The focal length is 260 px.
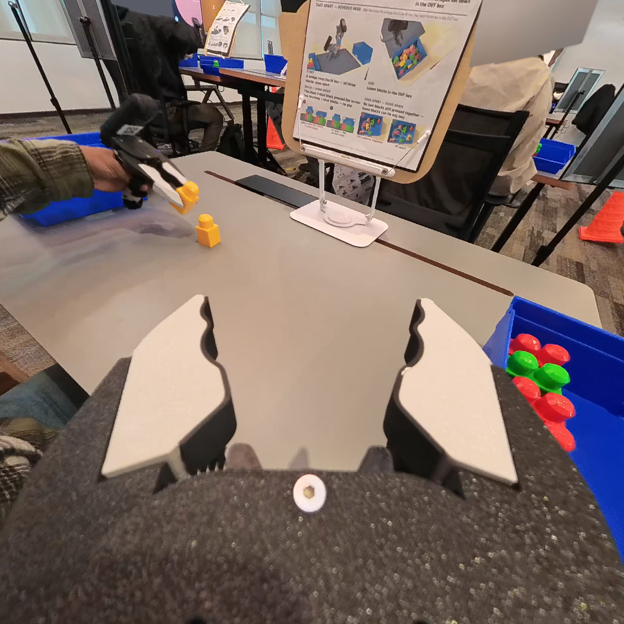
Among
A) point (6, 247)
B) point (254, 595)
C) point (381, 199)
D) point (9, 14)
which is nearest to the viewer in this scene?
point (254, 595)

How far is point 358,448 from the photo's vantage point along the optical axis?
295 millimetres

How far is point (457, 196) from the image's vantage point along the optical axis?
110.1 centimetres

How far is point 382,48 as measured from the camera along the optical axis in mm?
449

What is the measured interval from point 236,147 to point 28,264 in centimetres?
278.0

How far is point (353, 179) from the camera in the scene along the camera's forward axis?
187.0 cm

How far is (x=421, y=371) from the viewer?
81mm

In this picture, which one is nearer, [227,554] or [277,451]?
[227,554]

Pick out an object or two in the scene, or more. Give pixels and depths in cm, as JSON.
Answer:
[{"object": "blue bin", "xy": [574, 341], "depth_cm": 34.5}, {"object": "sheet stand", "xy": [339, 221], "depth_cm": 66.7}]

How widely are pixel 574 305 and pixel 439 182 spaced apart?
792 mm

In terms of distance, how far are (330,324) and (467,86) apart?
40.84 inches

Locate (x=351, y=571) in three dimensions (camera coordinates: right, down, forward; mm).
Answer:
(6, 40, 40)

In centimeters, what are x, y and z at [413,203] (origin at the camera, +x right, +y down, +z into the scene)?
(47.8, -51.2, 123.3)

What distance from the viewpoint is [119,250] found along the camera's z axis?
0.501 m

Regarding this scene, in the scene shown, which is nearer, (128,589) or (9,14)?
(128,589)

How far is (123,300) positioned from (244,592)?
1.567 feet

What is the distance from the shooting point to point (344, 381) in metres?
0.354

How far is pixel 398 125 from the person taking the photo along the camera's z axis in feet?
1.592
